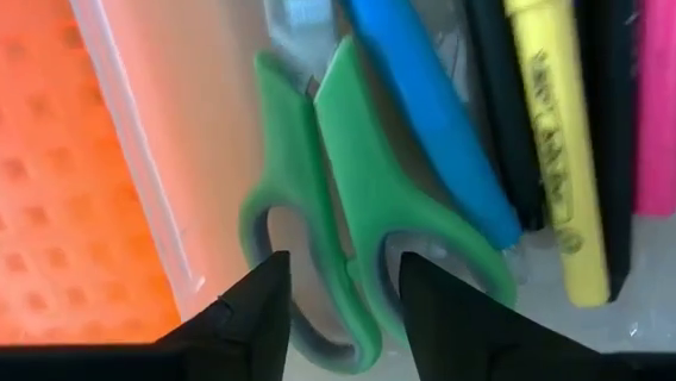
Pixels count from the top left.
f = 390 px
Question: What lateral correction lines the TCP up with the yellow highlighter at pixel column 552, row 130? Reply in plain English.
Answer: The left-right offset of the yellow highlighter at pixel column 552, row 130 with respect to the end effector is 0.041 m to the right.

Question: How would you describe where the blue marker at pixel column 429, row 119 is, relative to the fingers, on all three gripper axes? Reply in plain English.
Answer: Your fingertips get to the blue marker at pixel column 429, row 119 if you move the hand 0.015 m to the right, 0.044 m up and 0.010 m back.

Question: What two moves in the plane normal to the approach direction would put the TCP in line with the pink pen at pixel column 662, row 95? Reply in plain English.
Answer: To line the gripper up with the pink pen at pixel column 662, row 95, it should move 0.065 m to the right and 0.049 m up.

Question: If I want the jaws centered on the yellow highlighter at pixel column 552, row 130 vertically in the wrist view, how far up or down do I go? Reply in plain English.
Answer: In the wrist camera image, the vertical offset of the yellow highlighter at pixel column 552, row 130 from the gripper's pointing line is 0.042 m up.

